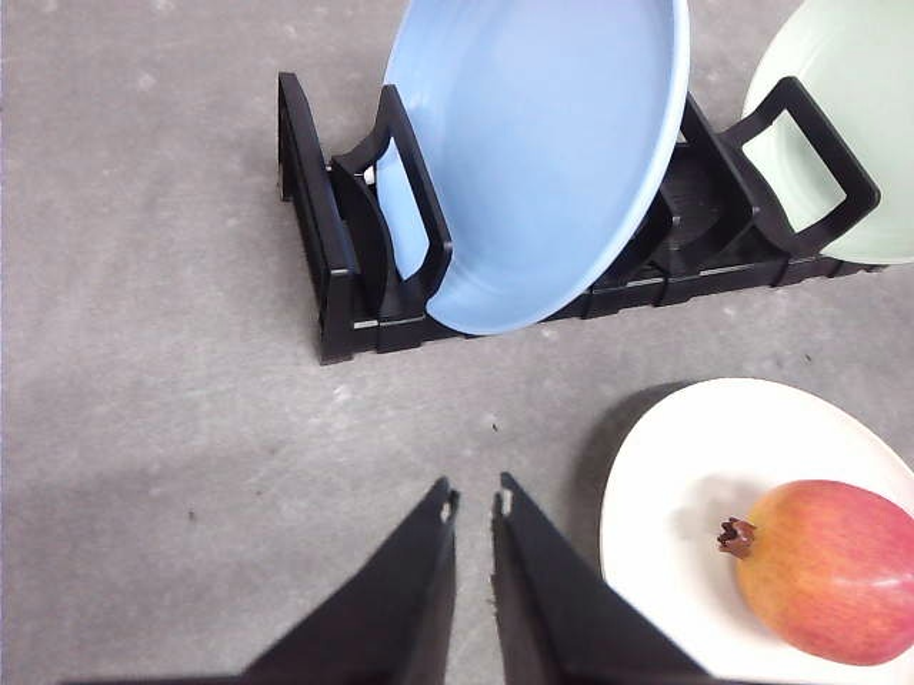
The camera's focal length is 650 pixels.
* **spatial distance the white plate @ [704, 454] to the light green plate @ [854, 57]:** 29 cm
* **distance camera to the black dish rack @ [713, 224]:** 37 cm
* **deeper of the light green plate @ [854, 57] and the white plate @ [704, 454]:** the light green plate
